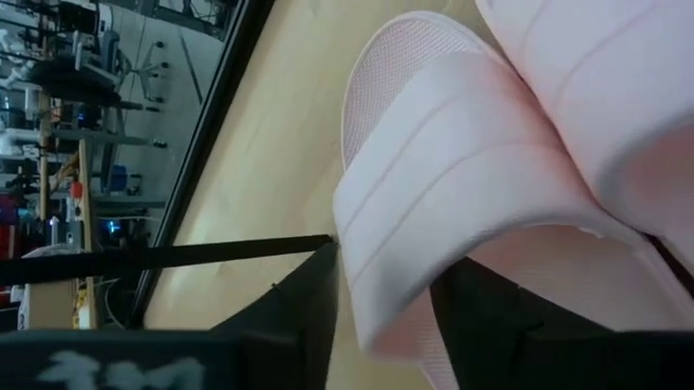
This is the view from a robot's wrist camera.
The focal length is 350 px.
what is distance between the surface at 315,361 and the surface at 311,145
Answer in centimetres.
18.5

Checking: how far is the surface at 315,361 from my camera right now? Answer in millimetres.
71

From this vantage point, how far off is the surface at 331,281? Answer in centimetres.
8.5

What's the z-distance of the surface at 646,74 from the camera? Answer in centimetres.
6.5

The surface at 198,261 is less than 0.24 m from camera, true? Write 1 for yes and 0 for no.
1

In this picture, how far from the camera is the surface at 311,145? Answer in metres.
0.242

